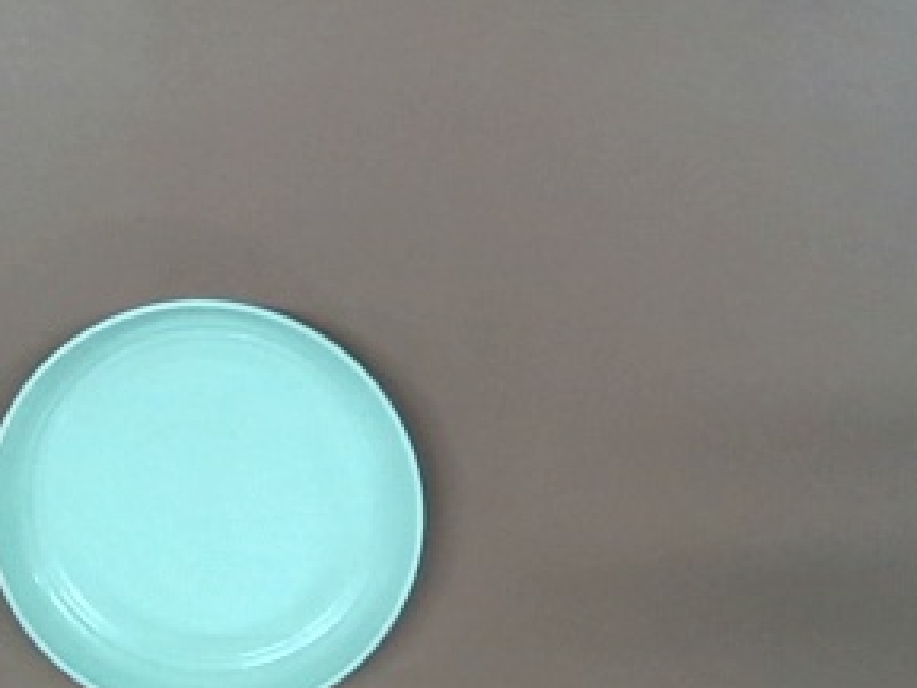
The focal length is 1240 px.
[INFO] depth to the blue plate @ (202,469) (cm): 57
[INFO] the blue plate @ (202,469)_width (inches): 8
